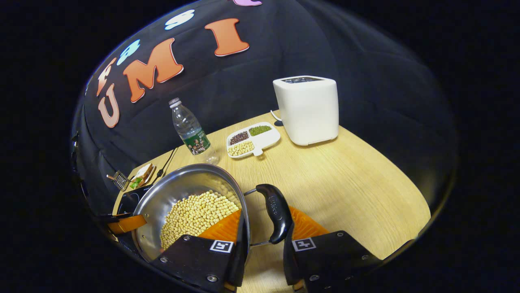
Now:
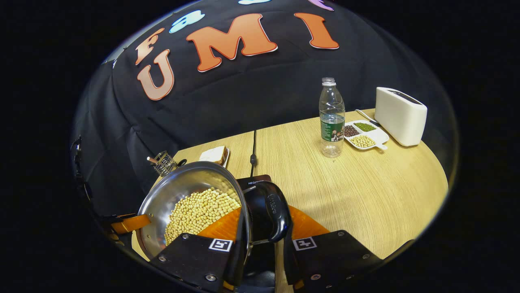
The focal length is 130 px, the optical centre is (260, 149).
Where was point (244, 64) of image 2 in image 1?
[160, 91]
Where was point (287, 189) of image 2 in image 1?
hidden
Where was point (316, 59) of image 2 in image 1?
[223, 68]
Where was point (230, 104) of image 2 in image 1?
[157, 126]
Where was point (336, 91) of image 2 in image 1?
[183, 109]
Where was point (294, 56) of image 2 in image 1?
[200, 72]
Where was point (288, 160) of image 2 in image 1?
hidden
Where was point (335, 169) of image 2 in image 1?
hidden
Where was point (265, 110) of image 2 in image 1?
hidden
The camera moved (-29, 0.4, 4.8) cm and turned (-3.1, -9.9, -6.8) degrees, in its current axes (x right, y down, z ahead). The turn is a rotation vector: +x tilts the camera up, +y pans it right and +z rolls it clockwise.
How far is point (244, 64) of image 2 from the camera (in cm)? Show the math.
In image 1: (160, 91)
Lens distortion: too large to triangulate
Estimated depth ≈ 42.7 cm
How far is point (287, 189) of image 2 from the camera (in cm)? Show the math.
In image 1: hidden, so can't triangulate
Estimated depth ≈ 28.6 cm
